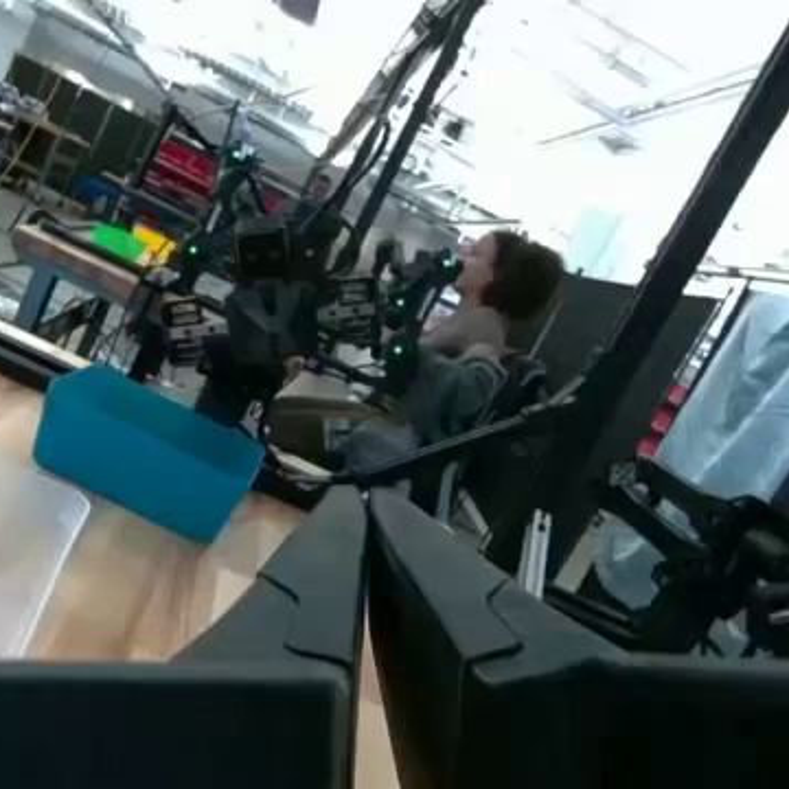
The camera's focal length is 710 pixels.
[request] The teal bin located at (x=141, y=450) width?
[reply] 17.3 centimetres
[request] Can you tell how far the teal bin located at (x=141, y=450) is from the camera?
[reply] 57.0 centimetres
